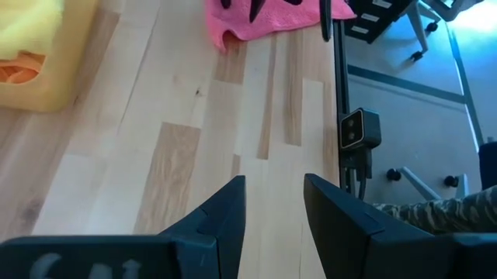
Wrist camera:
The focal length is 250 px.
- Dragging the orange cloth at x=19, y=70 to the left in the image: toward the centre or away from the centre?
= away from the centre
- Which way should the yellow towel at x=29, y=16 slide to get closer to the centre of the photo, left or right?
= right
